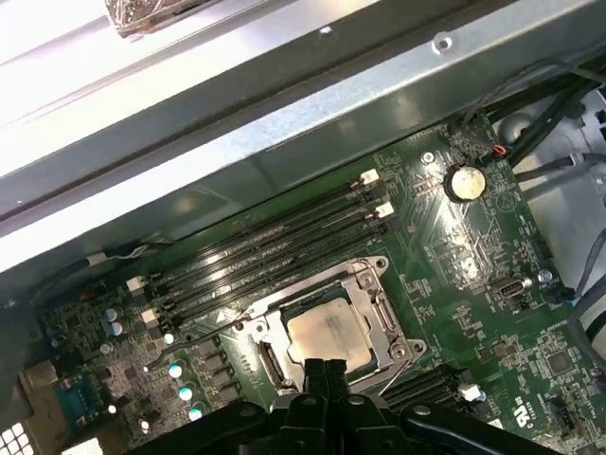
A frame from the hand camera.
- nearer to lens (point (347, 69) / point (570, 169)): point (347, 69)
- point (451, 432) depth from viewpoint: 98 millimeters
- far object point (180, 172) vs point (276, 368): point (276, 368)
